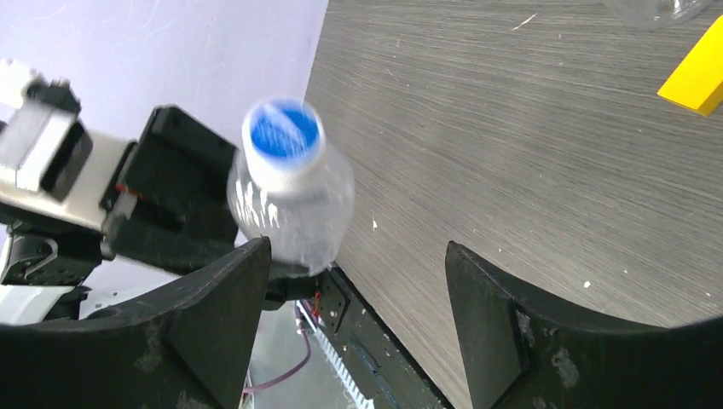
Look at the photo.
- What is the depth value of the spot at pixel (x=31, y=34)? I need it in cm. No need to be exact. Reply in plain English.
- It's 53 cm away.
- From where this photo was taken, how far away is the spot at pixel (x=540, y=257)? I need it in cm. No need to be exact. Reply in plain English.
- Roughly 32 cm.
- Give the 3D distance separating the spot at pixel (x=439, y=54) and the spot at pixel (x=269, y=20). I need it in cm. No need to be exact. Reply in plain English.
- Straight line: 40 cm.
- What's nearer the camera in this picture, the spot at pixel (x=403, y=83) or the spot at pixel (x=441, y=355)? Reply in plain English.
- The spot at pixel (x=441, y=355) is nearer the lens.
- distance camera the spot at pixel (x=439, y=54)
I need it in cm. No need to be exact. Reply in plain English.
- Approximately 43 cm.
